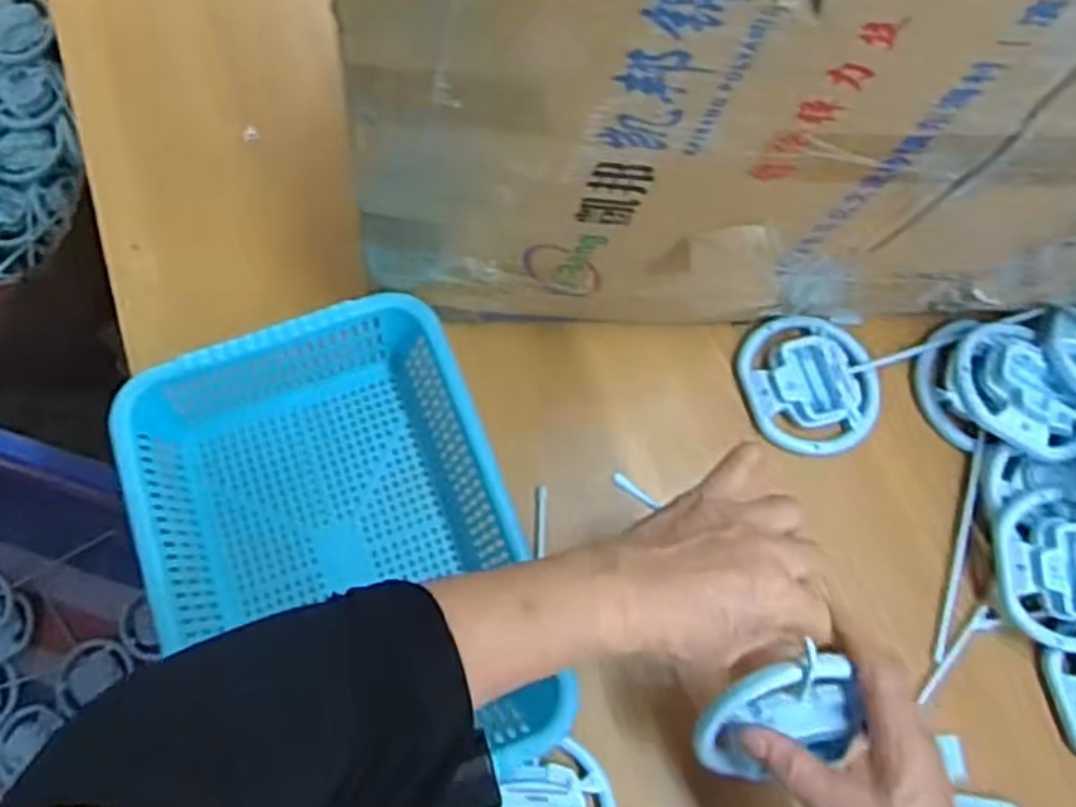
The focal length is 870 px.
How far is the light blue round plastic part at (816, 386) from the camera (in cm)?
63.9
